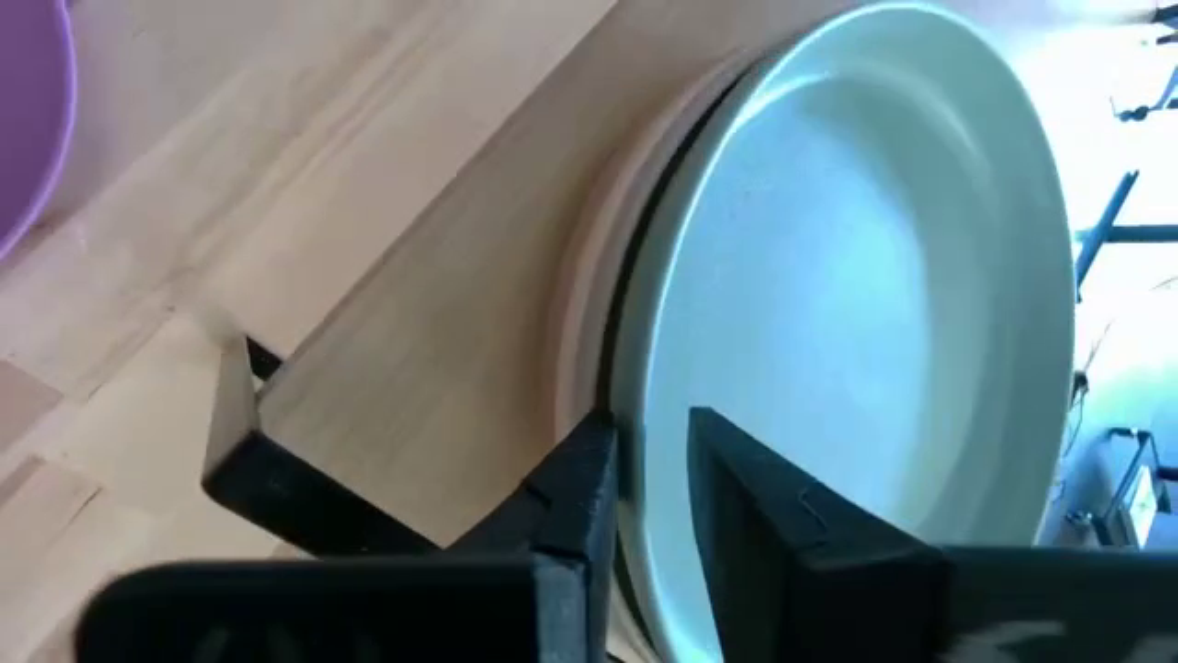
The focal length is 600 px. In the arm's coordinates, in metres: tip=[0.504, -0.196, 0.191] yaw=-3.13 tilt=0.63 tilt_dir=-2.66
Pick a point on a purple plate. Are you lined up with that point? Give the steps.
Purple plate: at (39, 85)
Going straight down, the gripper lands at: (552, 398)
Gap right in the image: about -0.110 m
Gap up in the image: about 0.089 m
Image right, in the arm's axes = (cos(yaw), sin(yaw)) = (cos(-3.13), sin(-3.13)) = (-1.000, -0.012)
Image up, in the arm's axes = (-sin(yaw), cos(yaw)) = (0.012, -1.000)
Move = gap right * image right + gap up * image up = -0.110 * (-1.000, -0.012) + 0.089 * (0.012, -1.000) = (0.111, -0.088) m
Goal = tip + move = (0.504, -0.196) + (0.111, -0.088) = (0.615, -0.284) m
Length of the move = sqrt(0.111^2 + (-0.088)^2) = 0.142 m
Lined up (within 0.02 m)? 0.142 >= 0.02, so no
